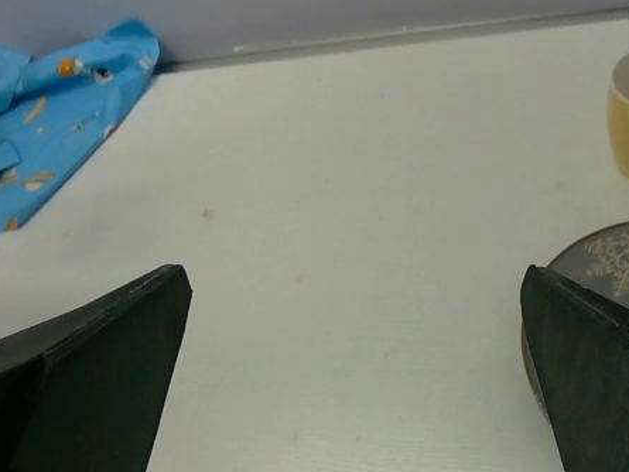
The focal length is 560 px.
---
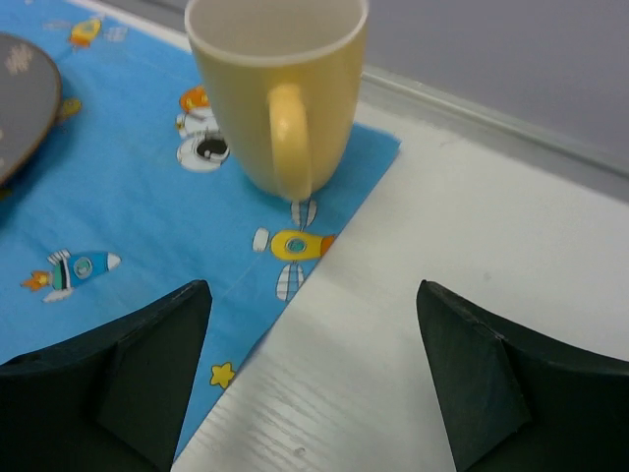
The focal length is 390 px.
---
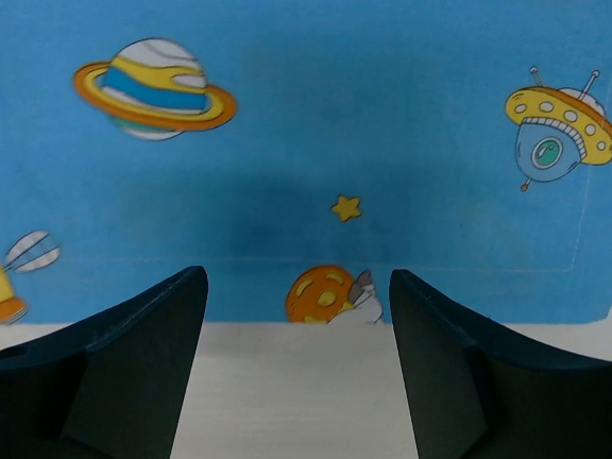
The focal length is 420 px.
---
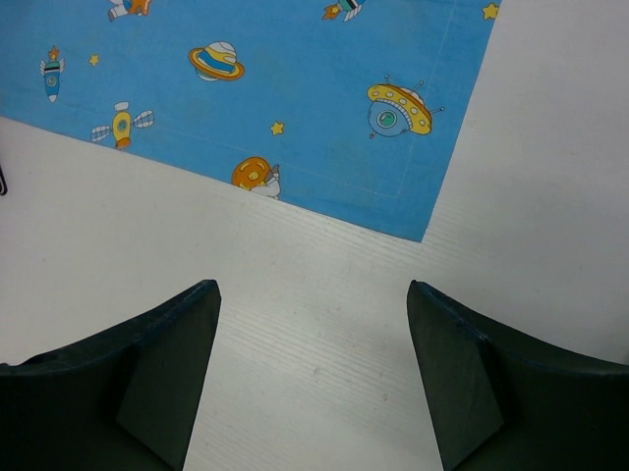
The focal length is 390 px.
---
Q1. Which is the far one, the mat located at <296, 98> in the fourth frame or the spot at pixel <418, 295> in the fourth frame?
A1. mat located at <296, 98> in the fourth frame

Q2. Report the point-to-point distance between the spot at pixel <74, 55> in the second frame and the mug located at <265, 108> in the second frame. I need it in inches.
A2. 9.8

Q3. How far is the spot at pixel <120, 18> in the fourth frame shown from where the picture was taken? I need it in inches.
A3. 14.7

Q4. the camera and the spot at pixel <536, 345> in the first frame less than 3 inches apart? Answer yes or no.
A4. No

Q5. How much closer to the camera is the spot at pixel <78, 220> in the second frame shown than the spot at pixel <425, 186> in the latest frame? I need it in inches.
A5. 2.0

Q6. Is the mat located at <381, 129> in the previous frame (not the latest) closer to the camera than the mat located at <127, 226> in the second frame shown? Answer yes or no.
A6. Yes

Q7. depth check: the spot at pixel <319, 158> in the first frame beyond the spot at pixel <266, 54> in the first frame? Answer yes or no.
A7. No

